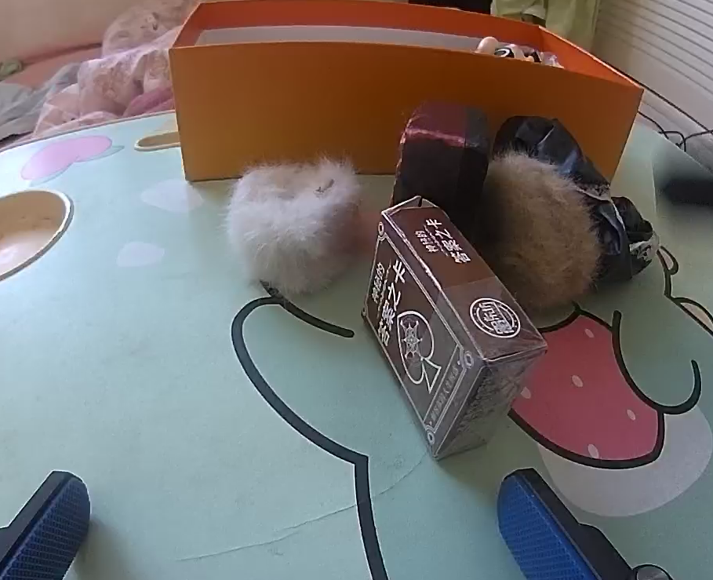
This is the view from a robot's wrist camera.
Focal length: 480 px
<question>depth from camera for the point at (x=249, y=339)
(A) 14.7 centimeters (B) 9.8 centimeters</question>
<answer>A</answer>
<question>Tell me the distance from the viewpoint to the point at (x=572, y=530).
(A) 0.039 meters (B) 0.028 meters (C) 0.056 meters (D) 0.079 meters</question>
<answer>D</answer>
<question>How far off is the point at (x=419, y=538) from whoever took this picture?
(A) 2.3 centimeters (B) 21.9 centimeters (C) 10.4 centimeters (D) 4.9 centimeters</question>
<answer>C</answer>
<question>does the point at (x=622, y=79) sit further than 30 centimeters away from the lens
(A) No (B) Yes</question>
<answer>A</answer>
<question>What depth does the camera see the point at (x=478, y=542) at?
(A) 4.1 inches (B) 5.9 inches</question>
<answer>A</answer>
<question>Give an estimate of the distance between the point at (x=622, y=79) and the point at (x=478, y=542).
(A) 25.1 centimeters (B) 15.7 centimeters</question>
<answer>A</answer>
